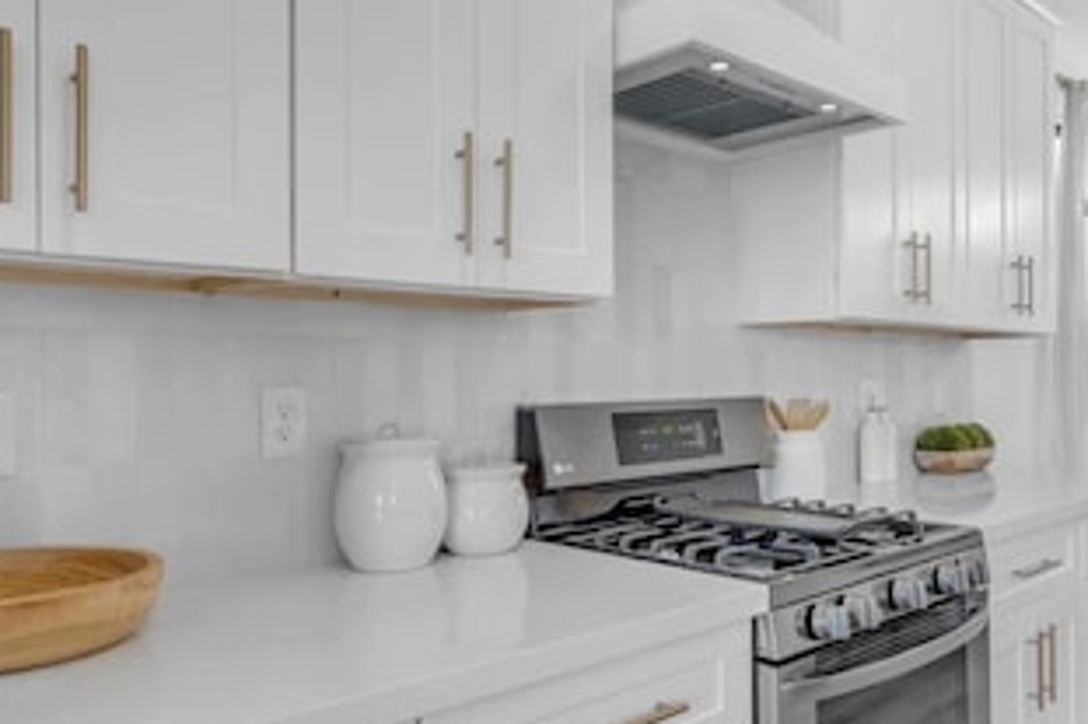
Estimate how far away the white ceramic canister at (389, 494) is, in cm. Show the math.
Opposite edges: (389, 432), (389, 573)
Real size ≈ 23.3 cm
Size in pixels = 573 − 432 = 141 px
Focal length ≈ 950 px
Depth = focal length × real size ÷ size in pixels = 950 × 23.3 ÷ 141 = 157.0 cm
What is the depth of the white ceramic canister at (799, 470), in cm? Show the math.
Opposite edges: (800, 430), (800, 501)
Real size ≈ 18.0 cm
Size in pixels = 501 − 430 = 71 px
Depth = focal length × real size ÷ size in pixels = 950 × 18.0 ÷ 71 = 240.8 cm
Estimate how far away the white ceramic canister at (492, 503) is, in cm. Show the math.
Opposite edges: (486, 461), (486, 557)
Real size ≈ 17.1 cm
Size in pixels = 557 − 461 = 96 px
Depth = focal length × real size ÷ size in pixels = 950 × 17.1 ÷ 96 = 169.2 cm
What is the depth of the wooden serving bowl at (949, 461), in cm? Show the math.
Opposite edges: (913, 464), (994, 459)
Real size ≈ 25.3 cm
Size in pixels = √((994 − 913)² + (464 − 459)²) = 81 px
Depth = focal length × real size ÷ size in pixels = 950 × 25.3 ÷ 81 = 296.7 cm
